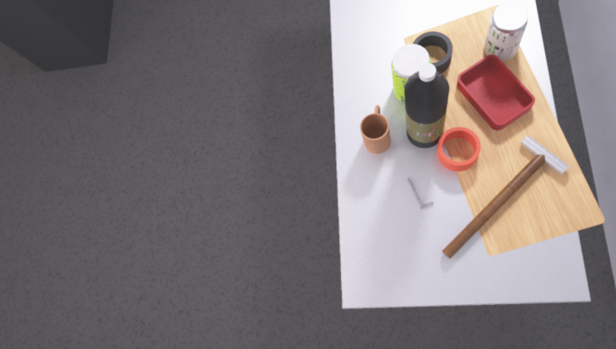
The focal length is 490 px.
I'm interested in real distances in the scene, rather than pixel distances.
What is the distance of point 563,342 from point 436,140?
1.013 meters

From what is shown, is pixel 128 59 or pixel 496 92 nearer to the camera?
pixel 496 92

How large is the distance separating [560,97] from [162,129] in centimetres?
168.3

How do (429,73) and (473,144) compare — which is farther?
(473,144)

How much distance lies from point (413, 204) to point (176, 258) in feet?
4.067

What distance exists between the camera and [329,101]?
2128 millimetres

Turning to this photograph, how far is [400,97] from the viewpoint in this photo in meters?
1.215

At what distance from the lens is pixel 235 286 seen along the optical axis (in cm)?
198.3

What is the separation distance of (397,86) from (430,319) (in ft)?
3.262

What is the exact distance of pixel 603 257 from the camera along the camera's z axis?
1.739m

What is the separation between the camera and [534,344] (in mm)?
1708

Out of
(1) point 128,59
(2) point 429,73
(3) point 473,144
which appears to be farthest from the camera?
(1) point 128,59

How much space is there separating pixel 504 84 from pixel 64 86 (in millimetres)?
2111

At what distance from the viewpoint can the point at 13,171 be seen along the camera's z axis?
2367mm

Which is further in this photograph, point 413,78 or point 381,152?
point 381,152

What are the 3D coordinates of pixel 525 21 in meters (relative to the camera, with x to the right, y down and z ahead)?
(0.477, -0.335, 1.087)

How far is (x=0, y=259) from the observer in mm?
2245

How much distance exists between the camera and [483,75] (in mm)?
1214

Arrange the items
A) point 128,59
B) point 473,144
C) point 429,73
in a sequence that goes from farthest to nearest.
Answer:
point 128,59
point 473,144
point 429,73

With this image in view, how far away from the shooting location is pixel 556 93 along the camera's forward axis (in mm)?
1936

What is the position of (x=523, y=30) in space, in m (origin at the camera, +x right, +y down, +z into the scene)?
(0.481, -0.320, 1.104)

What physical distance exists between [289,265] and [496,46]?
45.73 inches

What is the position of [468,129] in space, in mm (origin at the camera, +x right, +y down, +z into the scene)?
(369, -102, 1137)
